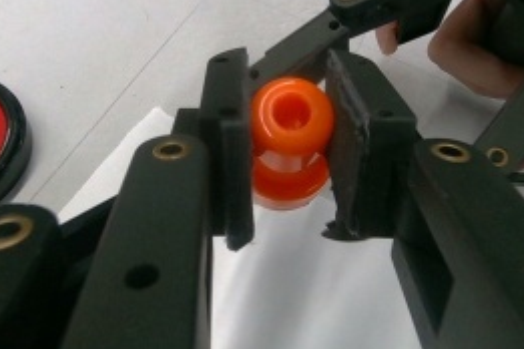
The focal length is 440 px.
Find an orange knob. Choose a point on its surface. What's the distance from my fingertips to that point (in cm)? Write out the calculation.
Where the fingertips would meet: pixel (276, 109), depth ≈ 10.8 cm
Orange knob: pixel (290, 105), depth ≈ 10.3 cm
Ahead = object depth − fingertip depth = 10.3 − 10.8 = -0.5 cm
Right of the fingertips ≈ 0.3 cm
Down from the fingertips ≈ -0.1 cm
Straight-line distance = √(ahead² + right² + down²) = √((-0.5)² + 0.3² + (-0.1)²) = 0.6 cm
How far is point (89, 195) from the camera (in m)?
0.175
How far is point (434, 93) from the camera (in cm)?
23.6
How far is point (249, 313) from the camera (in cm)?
15.9
